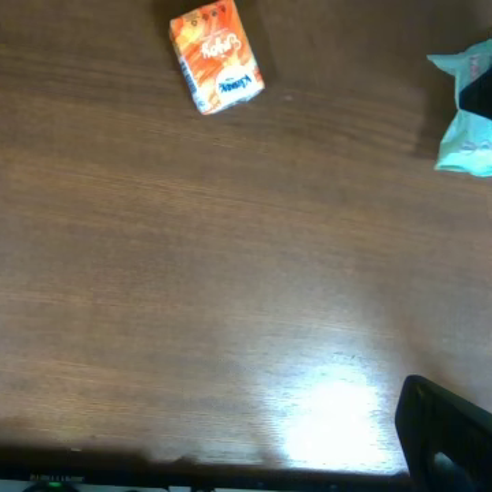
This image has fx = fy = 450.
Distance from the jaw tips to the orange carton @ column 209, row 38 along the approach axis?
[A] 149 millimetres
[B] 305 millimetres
B

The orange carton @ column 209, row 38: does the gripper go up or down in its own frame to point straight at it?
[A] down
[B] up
B

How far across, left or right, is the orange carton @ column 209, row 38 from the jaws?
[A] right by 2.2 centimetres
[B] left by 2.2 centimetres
A

